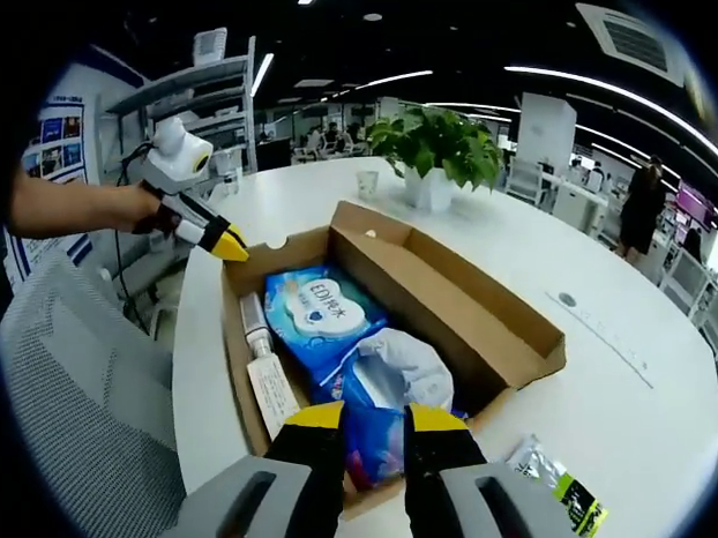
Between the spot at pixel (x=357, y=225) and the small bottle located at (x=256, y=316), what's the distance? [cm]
19.0
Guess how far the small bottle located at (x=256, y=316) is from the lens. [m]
0.267
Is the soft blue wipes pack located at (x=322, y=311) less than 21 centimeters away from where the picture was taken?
No
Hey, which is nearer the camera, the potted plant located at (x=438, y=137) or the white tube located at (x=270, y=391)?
white tube
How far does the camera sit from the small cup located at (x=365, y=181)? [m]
0.721
